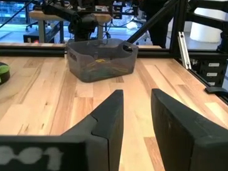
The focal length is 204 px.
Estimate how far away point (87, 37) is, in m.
0.740
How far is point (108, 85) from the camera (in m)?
0.554
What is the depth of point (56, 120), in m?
0.399
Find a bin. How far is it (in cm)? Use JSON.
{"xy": [85, 70], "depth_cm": 54.2}
